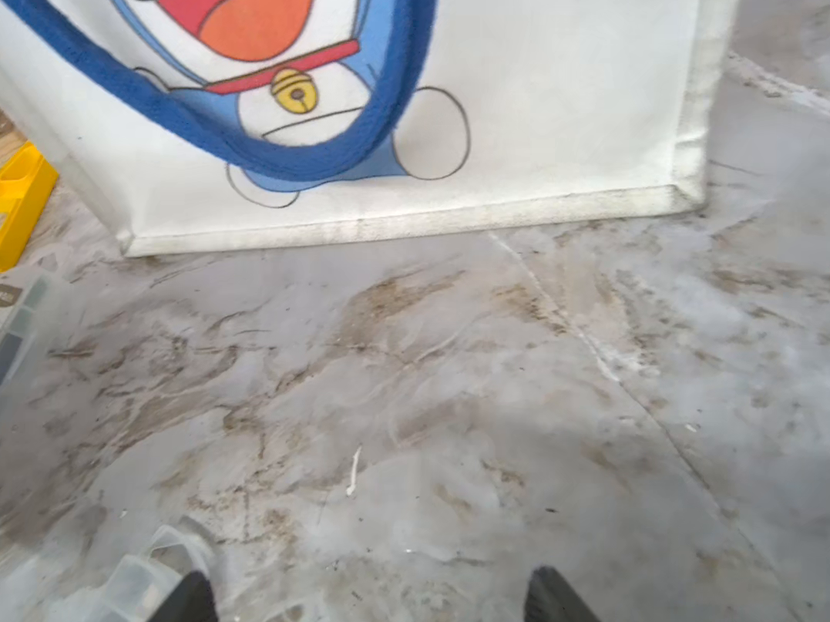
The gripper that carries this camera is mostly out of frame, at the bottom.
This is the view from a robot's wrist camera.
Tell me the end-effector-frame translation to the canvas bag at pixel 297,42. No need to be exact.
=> 3 cm to the left, 8 cm up and 15 cm forward, relative to the hand.
